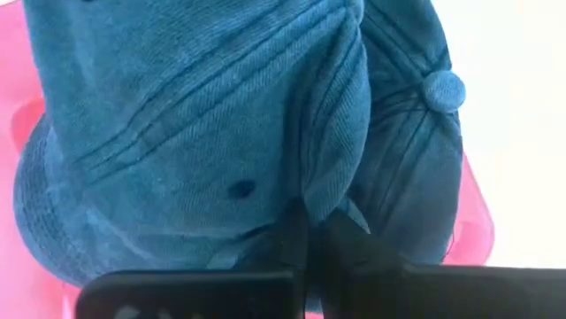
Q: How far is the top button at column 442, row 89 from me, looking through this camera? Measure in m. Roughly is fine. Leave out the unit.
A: 0.11
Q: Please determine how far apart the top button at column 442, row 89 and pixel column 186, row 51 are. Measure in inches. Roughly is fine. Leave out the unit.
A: 4
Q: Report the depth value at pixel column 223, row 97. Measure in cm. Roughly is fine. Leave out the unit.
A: 9
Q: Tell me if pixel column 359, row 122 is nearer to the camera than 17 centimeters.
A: Yes
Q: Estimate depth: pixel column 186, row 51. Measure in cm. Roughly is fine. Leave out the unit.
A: 9
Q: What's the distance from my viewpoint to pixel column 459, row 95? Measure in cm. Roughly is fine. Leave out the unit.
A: 11
